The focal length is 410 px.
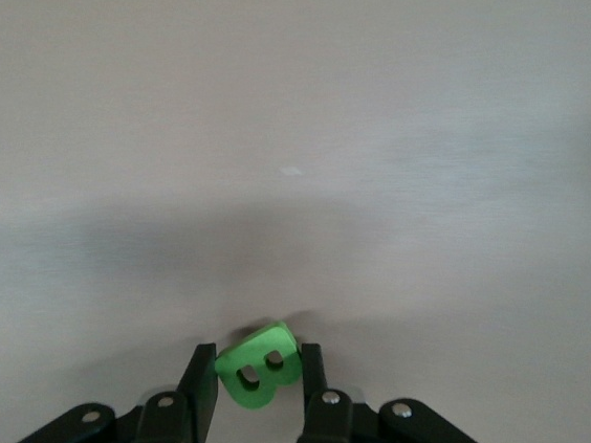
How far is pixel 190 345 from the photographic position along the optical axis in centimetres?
17.1

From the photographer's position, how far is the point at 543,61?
167 mm

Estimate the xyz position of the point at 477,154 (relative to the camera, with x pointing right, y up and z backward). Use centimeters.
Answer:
(7.5, 2.8, -16.8)

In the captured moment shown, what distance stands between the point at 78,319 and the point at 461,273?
16.4 cm

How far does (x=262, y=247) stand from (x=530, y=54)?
5.35 inches

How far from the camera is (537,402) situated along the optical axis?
0.170 meters

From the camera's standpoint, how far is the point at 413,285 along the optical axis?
17.0cm

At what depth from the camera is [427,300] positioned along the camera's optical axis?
17.0cm

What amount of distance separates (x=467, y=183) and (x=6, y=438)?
8.89 inches

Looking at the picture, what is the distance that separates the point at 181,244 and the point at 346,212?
70 mm

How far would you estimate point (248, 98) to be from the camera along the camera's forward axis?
168 mm

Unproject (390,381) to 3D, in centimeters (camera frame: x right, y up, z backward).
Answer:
(4.0, -6.7, -17.1)

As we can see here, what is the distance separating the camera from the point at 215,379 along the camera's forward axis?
152 millimetres

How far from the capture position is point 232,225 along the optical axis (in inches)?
6.68

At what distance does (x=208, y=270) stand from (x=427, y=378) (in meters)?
0.102

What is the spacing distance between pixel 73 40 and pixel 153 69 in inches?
1.46

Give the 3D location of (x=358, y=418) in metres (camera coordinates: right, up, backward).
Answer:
(0.018, -0.055, -0.114)

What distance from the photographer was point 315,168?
6.65 inches
